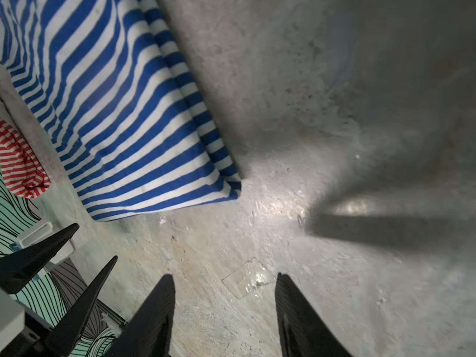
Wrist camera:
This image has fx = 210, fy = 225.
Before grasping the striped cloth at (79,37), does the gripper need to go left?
Yes
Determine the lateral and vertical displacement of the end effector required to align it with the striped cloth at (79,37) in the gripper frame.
Left by 7.0 centimetres; up by 9.3 centimetres
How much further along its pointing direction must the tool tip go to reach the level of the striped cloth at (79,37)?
Approx. 6.1 centimetres
